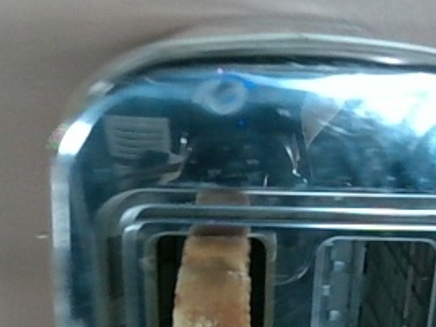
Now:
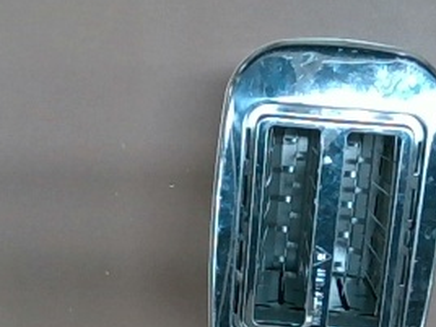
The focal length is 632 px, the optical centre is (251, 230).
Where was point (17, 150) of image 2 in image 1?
out of view
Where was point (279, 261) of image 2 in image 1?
out of view
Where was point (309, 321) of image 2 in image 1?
out of view
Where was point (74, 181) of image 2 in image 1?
out of view
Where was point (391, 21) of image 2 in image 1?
out of view
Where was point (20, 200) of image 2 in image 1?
out of view
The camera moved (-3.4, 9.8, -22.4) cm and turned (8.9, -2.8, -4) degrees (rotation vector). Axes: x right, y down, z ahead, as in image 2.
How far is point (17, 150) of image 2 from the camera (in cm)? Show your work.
Same point in image 1: out of view, so can't triangulate
Depth by eye ≈ 61.4 cm
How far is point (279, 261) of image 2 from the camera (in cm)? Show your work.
Same point in image 1: out of view, so can't triangulate
Depth by eye ≈ 52.9 cm
